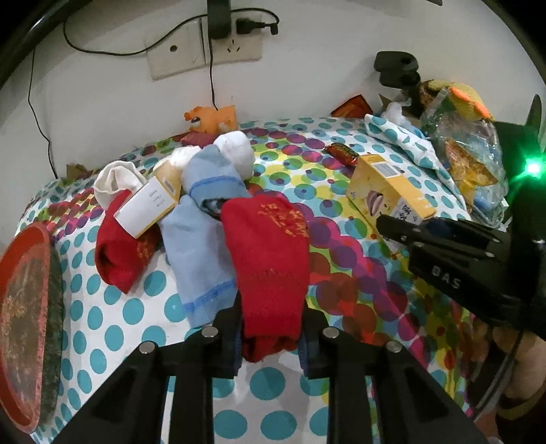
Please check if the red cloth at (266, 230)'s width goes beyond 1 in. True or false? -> true
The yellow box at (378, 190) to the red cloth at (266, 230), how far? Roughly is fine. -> about 11 cm
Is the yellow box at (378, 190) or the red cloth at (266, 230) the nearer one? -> the red cloth
